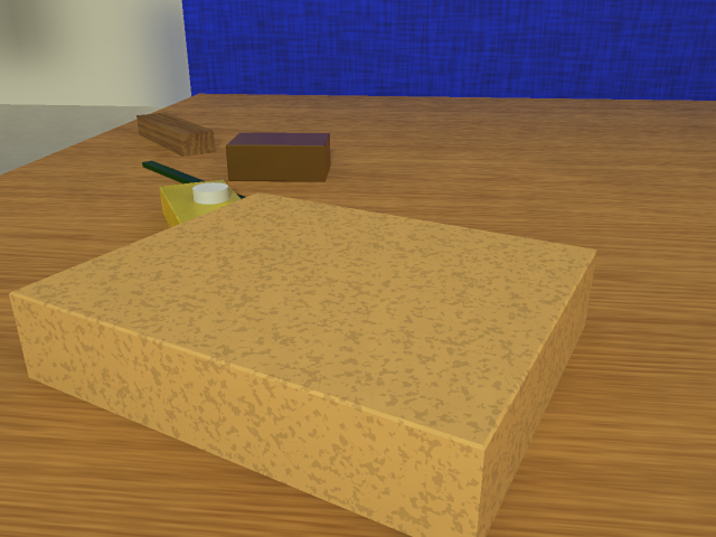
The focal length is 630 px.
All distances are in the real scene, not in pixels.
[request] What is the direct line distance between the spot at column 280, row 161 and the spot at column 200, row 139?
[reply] about 5 inches
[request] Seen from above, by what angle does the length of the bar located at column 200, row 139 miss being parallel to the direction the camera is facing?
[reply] about 35°
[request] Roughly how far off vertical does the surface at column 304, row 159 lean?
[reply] about 0°
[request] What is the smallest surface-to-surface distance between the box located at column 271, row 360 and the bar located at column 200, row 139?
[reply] about 10 inches
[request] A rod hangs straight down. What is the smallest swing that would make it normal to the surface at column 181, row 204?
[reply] about 0°
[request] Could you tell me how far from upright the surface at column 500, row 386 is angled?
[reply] about 90°
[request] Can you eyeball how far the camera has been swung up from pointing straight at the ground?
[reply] about 67°
